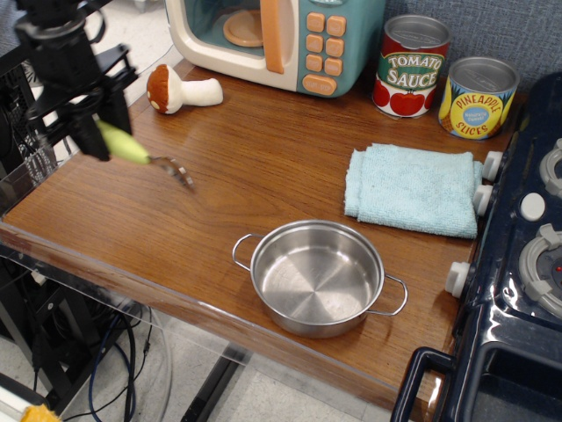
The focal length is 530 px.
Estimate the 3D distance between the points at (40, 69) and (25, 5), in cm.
5.6
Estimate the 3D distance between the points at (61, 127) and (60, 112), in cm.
1.3
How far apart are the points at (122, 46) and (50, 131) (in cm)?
9.3
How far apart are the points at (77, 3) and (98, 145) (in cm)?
10.7
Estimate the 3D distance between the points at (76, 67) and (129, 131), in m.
0.08
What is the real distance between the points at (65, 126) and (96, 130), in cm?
2.3
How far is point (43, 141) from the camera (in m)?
0.39
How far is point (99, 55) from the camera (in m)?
0.42
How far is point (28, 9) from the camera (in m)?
0.35
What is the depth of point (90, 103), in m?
0.41
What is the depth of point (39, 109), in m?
0.38
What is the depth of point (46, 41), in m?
0.36
